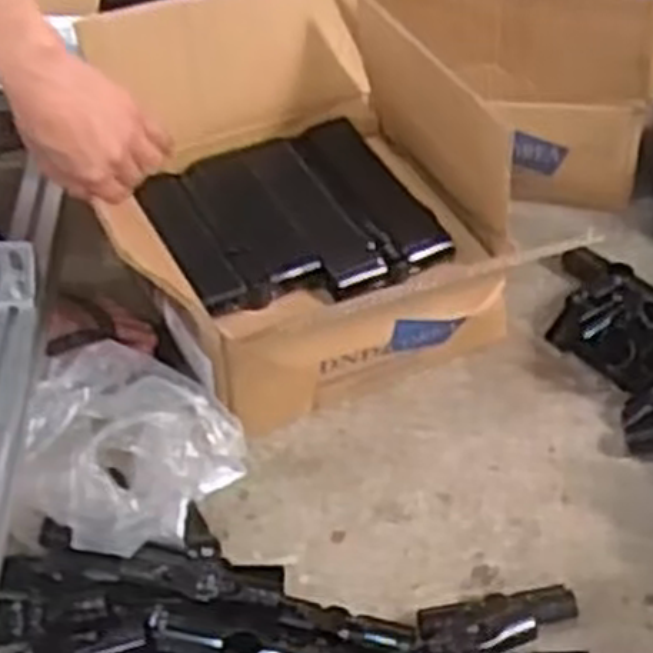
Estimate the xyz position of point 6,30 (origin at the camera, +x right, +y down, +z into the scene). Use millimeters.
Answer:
(-239, -221, 908)

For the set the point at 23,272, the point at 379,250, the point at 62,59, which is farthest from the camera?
the point at 379,250

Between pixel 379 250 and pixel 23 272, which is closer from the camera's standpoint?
pixel 23 272

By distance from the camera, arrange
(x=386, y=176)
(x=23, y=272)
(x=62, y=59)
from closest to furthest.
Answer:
(x=62, y=59)
(x=23, y=272)
(x=386, y=176)

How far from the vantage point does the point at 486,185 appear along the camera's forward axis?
3.589 feet

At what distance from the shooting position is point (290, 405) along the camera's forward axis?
3.514 ft

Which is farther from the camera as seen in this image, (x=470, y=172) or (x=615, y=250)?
(x=615, y=250)

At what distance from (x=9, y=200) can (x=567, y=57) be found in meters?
0.60

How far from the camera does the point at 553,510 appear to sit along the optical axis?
3.336ft

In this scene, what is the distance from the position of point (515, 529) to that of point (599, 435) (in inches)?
5.88

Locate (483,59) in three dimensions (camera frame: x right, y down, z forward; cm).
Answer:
(17.2, -29.0, 126.1)

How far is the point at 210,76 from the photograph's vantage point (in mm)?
1245

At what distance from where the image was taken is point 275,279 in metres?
1.11

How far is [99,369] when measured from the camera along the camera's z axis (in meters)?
1.05

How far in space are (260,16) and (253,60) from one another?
46 millimetres

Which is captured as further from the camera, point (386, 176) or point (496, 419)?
point (386, 176)

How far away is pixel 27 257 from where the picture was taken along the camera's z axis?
1.03 meters

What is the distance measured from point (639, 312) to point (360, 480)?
1.039 ft

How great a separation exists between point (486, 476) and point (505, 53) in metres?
0.49

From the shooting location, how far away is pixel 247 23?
1.25 m

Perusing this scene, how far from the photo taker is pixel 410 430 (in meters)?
1.09

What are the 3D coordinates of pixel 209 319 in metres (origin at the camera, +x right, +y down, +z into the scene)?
(-0.102, -0.005, 1.018)

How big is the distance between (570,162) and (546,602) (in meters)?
0.58
